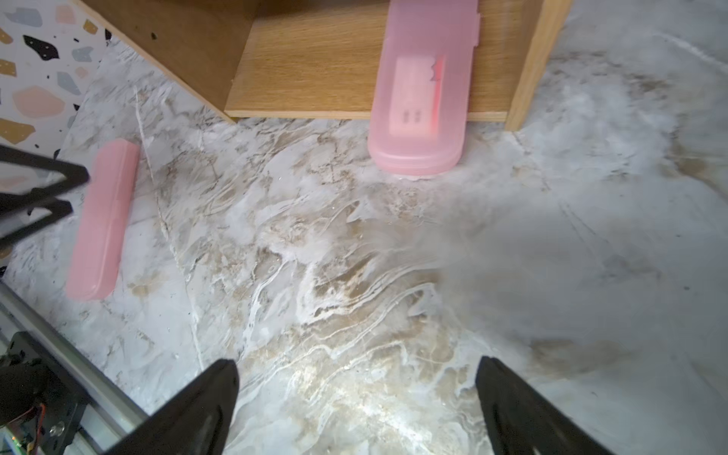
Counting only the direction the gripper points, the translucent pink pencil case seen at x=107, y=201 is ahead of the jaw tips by 265 millimetres.
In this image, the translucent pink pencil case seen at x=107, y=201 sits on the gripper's left.
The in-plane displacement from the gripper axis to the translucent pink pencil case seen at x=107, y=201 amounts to 351 millimetres to the left and 41 millimetres down.
